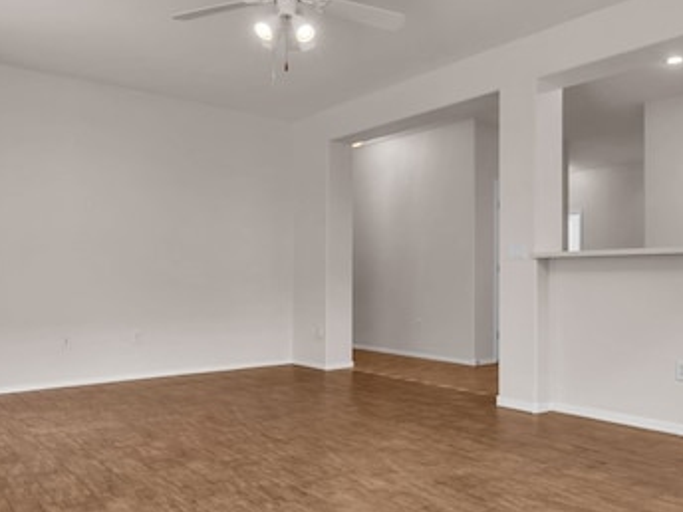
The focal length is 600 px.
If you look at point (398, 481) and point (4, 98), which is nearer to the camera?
point (398, 481)

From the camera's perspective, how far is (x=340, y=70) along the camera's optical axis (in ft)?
17.0

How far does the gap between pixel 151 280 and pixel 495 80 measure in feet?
12.4

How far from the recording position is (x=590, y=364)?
3948mm

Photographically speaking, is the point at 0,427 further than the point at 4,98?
No

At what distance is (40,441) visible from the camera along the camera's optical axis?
3.79 meters

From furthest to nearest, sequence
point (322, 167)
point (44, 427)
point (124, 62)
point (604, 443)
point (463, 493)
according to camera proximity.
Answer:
point (322, 167)
point (124, 62)
point (44, 427)
point (604, 443)
point (463, 493)

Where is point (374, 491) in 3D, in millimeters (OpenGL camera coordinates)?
(158, -1078, -2681)

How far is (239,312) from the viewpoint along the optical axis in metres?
6.64

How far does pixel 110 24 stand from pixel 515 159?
298 cm

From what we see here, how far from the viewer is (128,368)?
19.6 feet

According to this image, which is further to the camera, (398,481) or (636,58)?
(636,58)

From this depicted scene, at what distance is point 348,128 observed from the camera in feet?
20.1

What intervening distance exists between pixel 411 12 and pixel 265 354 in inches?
162

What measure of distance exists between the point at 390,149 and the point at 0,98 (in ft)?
13.8

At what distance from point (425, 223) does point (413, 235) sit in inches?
10.2

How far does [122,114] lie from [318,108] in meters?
1.88

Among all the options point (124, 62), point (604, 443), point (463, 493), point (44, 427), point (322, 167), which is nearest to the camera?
point (463, 493)

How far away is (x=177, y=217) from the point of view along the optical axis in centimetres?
633

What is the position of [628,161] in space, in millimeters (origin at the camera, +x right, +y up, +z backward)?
(4422, 1451, -8754)

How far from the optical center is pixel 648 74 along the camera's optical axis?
16.3 ft

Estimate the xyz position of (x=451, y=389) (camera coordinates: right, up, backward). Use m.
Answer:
(0.98, -1.17, -5.08)

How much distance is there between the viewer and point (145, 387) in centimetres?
551
